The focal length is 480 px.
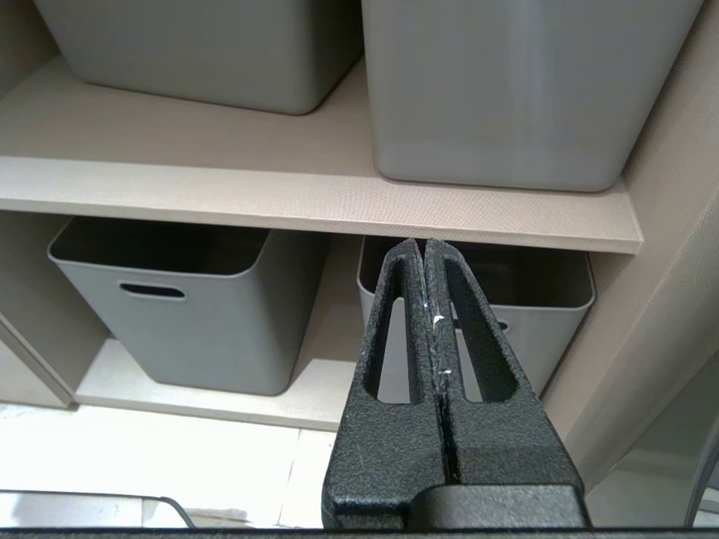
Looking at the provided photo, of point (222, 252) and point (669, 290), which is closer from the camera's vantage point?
point (669, 290)

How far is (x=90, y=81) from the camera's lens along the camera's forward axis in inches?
24.64

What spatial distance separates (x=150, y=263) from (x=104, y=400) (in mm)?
250

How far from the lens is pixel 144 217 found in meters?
0.481

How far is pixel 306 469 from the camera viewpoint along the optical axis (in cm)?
74.0

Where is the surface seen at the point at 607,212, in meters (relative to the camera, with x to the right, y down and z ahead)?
(0.229, -0.052, 0.438)

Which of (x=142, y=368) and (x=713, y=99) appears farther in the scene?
(x=142, y=368)

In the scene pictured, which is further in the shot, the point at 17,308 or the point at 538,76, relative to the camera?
the point at 17,308

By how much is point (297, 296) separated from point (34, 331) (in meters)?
0.368

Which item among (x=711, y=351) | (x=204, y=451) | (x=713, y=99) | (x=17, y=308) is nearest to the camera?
(x=713, y=99)

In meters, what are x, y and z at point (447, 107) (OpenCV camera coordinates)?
(0.074, -0.136, 0.403)

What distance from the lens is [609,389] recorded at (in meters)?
0.502

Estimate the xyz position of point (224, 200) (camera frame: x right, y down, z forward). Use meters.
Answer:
(-0.130, -0.067, 0.475)

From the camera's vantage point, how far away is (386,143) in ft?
1.468

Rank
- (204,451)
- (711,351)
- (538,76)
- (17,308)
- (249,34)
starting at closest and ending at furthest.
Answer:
(538,76) → (711,351) → (249,34) → (17,308) → (204,451)

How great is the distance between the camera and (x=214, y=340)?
0.665m

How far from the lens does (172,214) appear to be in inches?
18.62

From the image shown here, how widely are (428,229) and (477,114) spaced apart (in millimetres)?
107

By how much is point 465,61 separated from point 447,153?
0.087 m

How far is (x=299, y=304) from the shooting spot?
78.7 centimetres

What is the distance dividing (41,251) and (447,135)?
1.967 ft

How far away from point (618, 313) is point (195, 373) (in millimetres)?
592

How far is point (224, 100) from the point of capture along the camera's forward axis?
0.579 metres
